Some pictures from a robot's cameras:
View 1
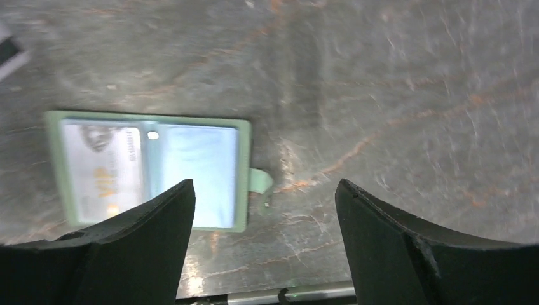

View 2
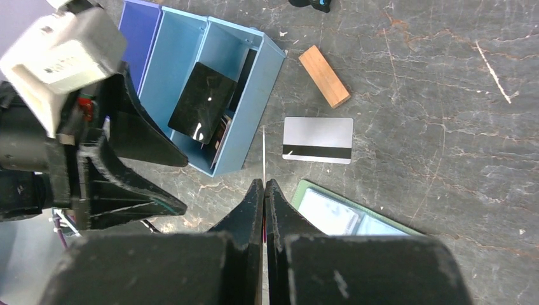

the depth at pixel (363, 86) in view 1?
22 cm.

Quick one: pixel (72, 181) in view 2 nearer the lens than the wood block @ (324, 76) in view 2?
Yep.

